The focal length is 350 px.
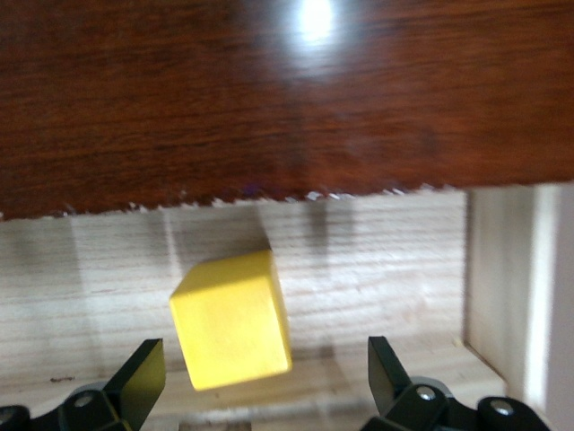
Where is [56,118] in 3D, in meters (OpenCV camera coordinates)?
(-0.074, -0.031, 0.108)

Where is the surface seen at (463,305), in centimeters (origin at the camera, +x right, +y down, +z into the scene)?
(11.0, 5.6, 21.9)

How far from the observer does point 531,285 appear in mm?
165

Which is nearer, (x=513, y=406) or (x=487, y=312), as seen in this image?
(x=513, y=406)

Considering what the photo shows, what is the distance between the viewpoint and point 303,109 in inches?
4.37

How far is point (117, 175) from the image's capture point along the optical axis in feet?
0.365

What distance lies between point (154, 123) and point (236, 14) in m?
0.042

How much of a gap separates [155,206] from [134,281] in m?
0.114

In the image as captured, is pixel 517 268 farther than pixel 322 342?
No

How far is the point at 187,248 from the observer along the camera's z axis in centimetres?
20.5

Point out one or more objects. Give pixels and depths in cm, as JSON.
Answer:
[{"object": "yellow block", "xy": [232, 319], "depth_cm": 16.1}]

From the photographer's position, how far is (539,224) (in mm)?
158

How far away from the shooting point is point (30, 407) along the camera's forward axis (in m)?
0.201

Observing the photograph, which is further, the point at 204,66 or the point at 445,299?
the point at 445,299

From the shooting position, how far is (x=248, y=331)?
16.2 centimetres

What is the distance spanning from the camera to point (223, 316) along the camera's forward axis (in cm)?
16.1

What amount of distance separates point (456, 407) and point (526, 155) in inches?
3.33

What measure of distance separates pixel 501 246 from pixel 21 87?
0.715 feet
